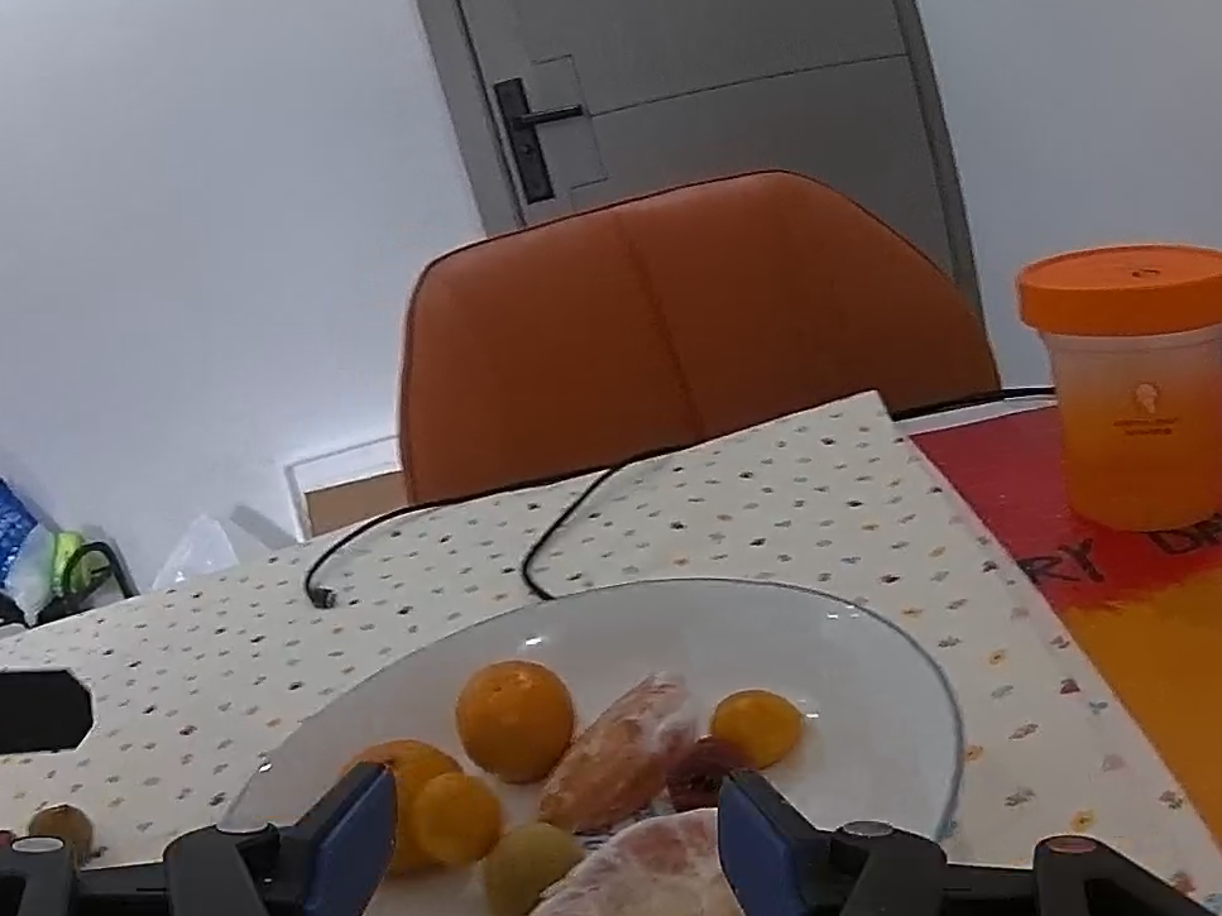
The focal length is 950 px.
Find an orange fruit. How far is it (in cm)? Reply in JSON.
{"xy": [753, 719], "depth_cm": 26.8}
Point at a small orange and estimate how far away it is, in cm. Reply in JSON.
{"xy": [459, 821], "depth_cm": 26.1}
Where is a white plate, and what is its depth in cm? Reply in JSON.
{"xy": [880, 753], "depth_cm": 23.8}
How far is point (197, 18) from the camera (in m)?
1.533
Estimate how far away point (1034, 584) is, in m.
0.336
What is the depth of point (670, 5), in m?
1.488
